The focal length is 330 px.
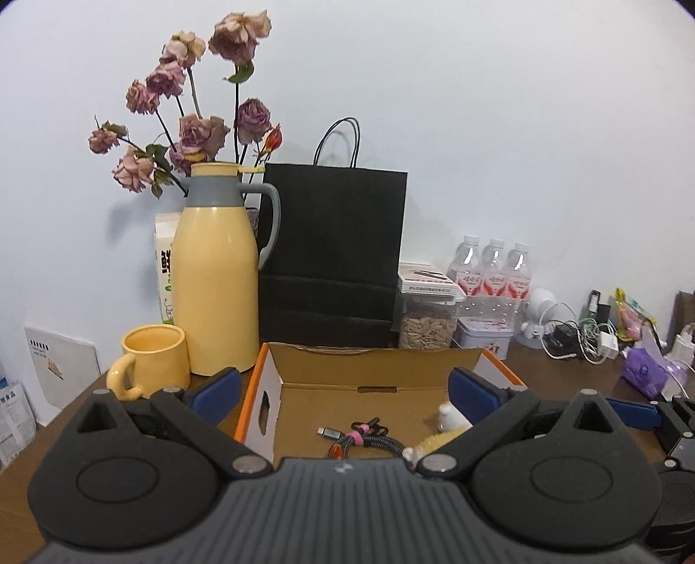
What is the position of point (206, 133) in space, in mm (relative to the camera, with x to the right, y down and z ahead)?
(-209, -235, 414)

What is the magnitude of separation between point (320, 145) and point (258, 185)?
0.761 feet

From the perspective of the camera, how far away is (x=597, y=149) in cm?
58.7

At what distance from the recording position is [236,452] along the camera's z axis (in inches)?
2.47

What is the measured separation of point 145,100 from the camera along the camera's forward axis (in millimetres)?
405

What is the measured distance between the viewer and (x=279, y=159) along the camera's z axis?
24.36 inches

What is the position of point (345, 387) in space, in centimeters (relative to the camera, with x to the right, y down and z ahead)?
(0.0, 14.3, 46.0)

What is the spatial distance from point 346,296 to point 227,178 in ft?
0.941

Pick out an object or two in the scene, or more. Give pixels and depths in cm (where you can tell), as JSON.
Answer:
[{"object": "purple pack", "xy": [645, 371]}, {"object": "yellow mug", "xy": [152, 362], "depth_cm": 35.6}, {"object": "seed jar", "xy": [428, 323], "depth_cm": 57.2}, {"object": "black paper bag", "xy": [332, 256], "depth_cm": 56.4}, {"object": "pink tie", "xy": [358, 437]}, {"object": "open cardboard box", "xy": [378, 375], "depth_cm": 45.9}]

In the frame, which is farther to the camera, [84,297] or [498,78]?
[84,297]

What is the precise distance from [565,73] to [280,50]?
0.696m

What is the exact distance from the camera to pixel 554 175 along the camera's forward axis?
61.4cm

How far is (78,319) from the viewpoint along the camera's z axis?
2.373 ft

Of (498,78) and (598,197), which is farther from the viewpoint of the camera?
(598,197)

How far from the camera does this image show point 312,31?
0.537 m

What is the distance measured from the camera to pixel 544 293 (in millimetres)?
638

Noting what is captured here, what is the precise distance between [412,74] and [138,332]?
70.2cm

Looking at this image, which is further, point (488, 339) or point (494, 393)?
point (488, 339)
